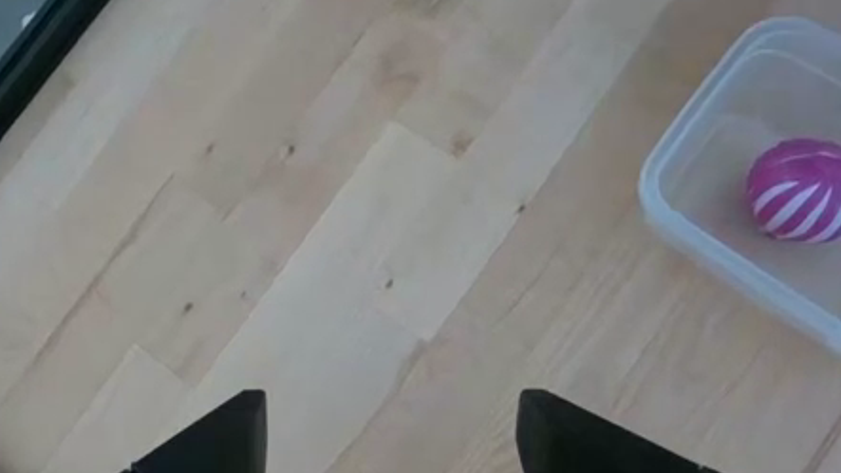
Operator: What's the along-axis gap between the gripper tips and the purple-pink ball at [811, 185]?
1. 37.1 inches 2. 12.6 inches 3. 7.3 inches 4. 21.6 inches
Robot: 3
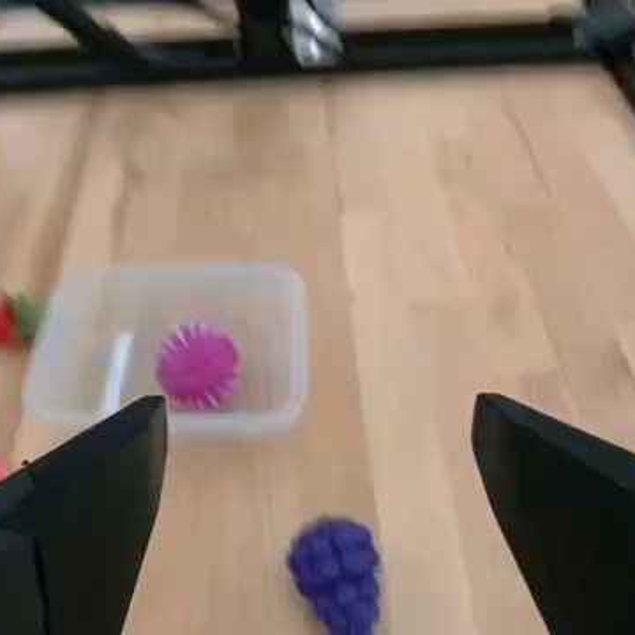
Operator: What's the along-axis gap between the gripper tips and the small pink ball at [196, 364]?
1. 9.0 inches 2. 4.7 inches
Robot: 1
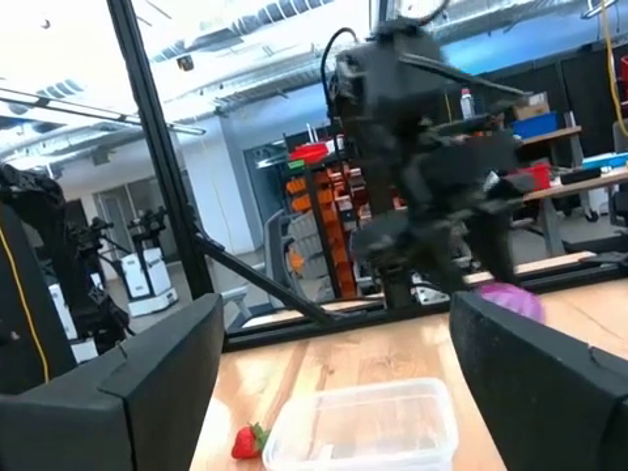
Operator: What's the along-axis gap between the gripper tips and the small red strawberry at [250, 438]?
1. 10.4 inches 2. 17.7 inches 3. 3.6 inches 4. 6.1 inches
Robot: 1
